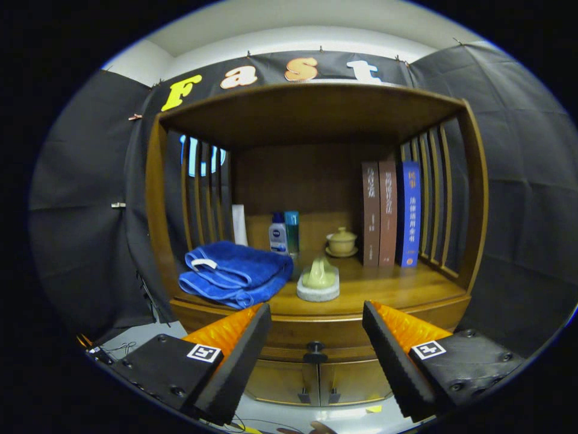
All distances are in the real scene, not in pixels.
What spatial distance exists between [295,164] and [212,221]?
0.999 ft

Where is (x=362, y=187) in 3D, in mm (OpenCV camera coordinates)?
(160, -76, 412)

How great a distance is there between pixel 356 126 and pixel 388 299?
1.340 feet

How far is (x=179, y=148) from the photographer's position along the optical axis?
944 millimetres

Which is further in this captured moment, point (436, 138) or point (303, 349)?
point (436, 138)

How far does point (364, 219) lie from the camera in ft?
1.328

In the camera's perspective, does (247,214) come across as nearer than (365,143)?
No

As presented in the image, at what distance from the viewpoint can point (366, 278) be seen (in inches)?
13.81

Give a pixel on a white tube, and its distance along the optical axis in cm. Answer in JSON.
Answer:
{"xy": [239, 224], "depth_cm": 53.7}

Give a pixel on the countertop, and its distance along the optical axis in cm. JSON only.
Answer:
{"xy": [396, 290], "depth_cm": 28.1}

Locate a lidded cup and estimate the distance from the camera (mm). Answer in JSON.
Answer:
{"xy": [341, 242], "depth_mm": 480}

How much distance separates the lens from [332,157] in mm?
558

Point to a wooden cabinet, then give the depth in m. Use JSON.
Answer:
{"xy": [318, 114], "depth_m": 0.328}

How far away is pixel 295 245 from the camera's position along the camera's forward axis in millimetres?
540

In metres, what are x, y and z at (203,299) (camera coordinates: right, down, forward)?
(-0.157, 0.162, 0.296)

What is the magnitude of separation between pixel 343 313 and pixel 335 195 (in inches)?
15.92

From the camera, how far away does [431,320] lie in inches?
8.02

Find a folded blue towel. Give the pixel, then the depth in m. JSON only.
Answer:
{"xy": [233, 275], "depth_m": 0.312}

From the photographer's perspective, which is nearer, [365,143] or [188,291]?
[188,291]

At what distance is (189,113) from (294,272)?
0.421 metres

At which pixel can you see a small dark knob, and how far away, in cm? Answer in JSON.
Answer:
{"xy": [315, 348], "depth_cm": 22.7}

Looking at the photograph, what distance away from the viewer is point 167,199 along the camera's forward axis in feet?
3.241

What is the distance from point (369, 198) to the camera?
0.395m
